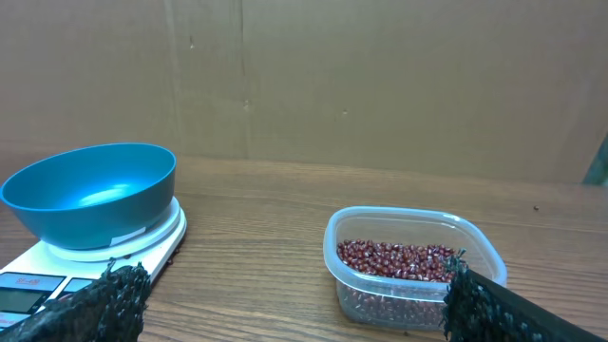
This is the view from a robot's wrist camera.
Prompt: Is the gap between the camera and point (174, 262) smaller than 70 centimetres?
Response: Yep.

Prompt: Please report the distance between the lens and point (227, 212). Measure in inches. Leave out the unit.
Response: 18.2

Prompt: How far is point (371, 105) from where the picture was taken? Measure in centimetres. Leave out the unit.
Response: 57.5

